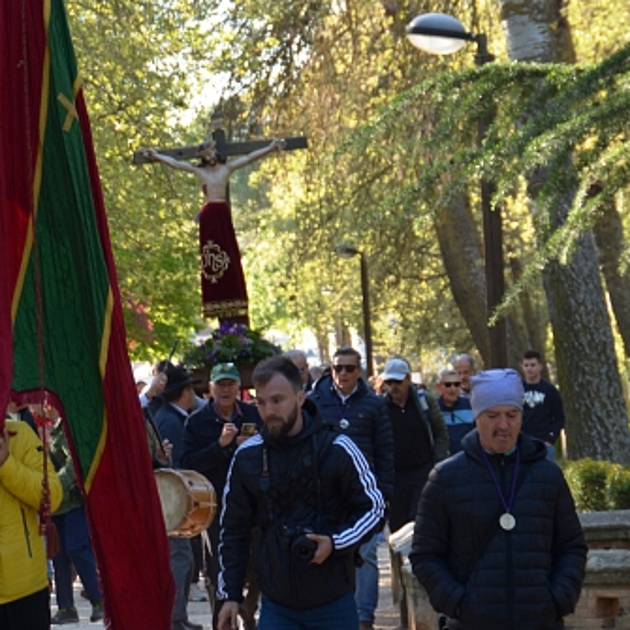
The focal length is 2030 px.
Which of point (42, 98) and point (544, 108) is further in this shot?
point (544, 108)

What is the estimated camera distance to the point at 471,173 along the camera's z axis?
35.9ft

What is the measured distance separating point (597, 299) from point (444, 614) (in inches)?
461

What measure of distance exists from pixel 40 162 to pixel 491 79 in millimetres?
3614

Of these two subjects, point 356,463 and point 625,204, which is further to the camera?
point 625,204

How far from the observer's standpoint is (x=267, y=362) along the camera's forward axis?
8483mm

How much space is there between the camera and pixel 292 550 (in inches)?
327

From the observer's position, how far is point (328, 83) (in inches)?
1164

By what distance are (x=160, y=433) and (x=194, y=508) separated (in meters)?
2.16

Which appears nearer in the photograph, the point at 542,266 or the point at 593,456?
the point at 542,266

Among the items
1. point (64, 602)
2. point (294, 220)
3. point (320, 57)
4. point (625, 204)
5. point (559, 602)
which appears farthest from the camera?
point (294, 220)

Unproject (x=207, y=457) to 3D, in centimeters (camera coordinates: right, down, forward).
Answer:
(-81, 108, 1537)

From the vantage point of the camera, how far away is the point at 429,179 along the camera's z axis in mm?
11766

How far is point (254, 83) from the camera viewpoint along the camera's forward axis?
103ft

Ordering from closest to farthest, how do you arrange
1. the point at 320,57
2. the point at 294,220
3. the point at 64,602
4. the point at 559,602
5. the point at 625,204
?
the point at 559,602, the point at 625,204, the point at 64,602, the point at 320,57, the point at 294,220

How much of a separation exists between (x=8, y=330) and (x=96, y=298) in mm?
511

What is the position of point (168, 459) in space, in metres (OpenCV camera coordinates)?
(-1.16, 1.14, 16.01)

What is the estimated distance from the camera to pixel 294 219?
3639 centimetres

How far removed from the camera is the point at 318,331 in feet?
226

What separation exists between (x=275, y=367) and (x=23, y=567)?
4.47ft

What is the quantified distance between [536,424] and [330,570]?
32.5 ft

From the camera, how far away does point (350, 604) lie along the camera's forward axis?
27.9ft

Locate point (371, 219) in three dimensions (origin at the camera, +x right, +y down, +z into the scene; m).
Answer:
(0.35, -0.60, 12.77)
